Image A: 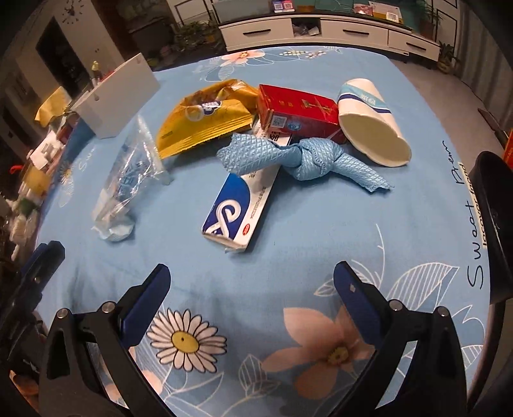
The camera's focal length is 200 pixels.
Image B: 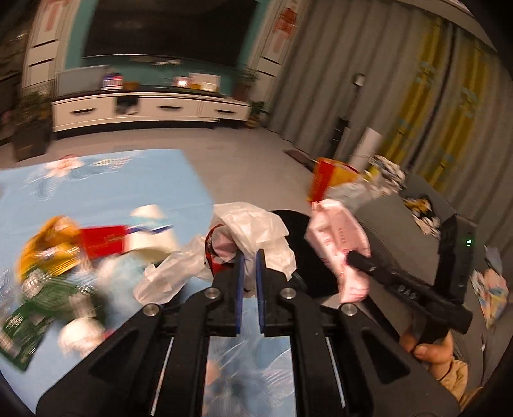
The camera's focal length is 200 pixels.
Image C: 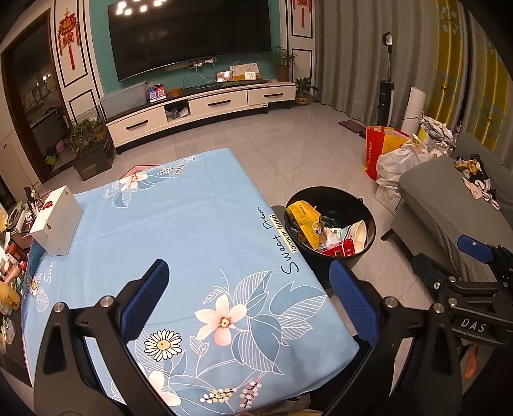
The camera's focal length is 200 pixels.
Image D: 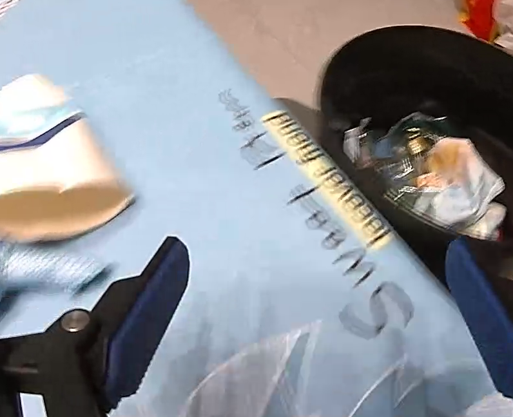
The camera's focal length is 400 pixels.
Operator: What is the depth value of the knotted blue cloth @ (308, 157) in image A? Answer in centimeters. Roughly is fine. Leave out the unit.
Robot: 15
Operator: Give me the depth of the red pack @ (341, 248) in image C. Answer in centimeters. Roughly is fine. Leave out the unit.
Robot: 40
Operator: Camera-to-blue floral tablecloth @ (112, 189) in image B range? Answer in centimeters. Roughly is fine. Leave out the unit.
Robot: 34
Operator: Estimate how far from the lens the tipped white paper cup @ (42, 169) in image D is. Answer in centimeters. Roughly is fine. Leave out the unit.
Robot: 17
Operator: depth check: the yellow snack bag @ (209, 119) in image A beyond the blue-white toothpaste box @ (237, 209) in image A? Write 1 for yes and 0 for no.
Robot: 1
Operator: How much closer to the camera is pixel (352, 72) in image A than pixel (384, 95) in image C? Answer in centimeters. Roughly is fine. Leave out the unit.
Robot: 96
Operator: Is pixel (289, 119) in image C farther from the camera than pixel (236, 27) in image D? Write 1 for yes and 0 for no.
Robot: 1
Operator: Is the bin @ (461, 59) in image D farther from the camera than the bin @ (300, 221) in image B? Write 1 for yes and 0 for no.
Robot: 0
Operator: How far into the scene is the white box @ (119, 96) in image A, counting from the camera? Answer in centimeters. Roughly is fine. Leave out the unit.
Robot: 30
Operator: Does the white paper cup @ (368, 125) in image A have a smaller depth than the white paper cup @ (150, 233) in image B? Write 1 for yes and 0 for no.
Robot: 1
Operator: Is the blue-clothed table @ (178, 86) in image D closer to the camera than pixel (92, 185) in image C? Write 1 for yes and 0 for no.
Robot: 1
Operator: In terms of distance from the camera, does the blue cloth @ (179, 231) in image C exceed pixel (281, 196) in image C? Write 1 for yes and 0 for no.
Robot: 0
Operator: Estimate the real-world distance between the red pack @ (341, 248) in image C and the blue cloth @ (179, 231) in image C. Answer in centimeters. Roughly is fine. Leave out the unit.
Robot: 37
